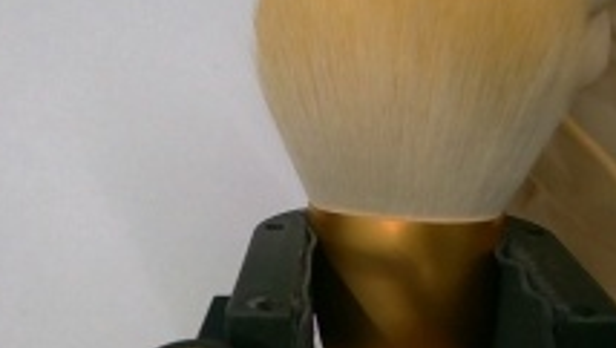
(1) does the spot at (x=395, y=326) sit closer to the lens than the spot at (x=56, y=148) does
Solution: yes
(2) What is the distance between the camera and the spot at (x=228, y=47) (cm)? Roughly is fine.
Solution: 22
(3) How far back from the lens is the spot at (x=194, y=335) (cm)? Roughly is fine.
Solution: 17
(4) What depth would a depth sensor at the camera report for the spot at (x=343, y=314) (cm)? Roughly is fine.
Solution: 9
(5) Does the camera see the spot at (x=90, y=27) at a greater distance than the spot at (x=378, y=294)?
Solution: yes
